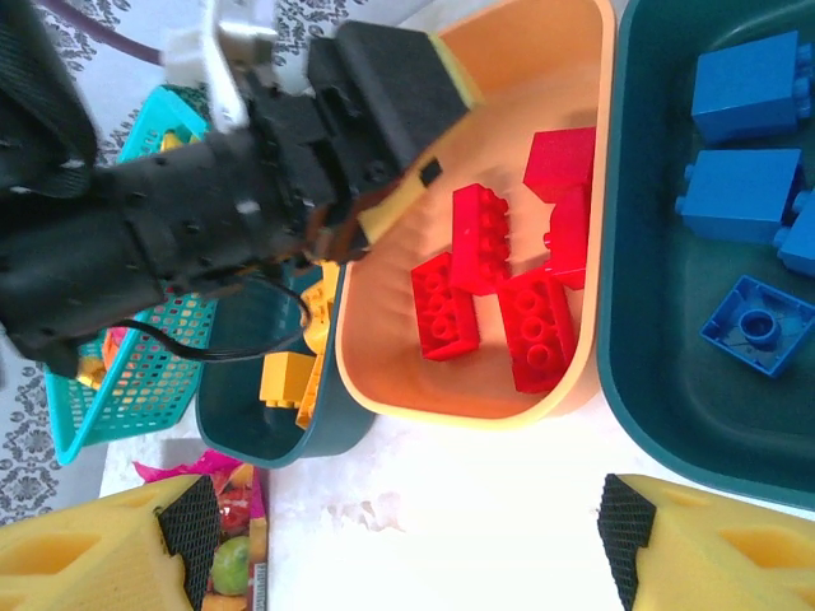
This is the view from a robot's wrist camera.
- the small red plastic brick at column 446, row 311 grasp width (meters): 0.037
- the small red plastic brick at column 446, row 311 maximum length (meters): 0.067
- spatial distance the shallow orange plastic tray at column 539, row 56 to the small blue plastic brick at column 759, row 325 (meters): 0.202
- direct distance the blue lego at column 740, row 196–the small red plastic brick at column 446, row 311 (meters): 0.166
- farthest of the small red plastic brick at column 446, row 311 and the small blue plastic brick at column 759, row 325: small red plastic brick
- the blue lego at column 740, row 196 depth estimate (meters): 0.213
